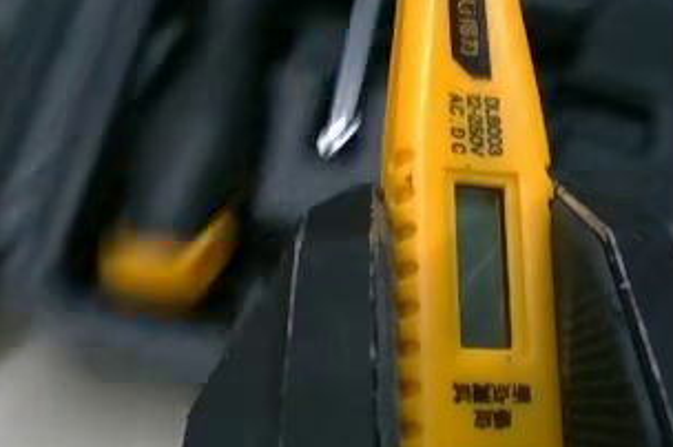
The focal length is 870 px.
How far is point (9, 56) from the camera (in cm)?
18.8
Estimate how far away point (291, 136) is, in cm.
19.0
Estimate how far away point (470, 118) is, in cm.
9.1
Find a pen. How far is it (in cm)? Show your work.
Position in the image: (479, 299)
Edges: (391, 244), (548, 241)
Span in pixels = √((548 - 391)² + (244 - 241)²) = 157 px
Actual span ≈ 1.6 cm
Distance from the camera = focal length · actual span / span in pixels = 870 · 1.6 / 157 = 8.9 cm
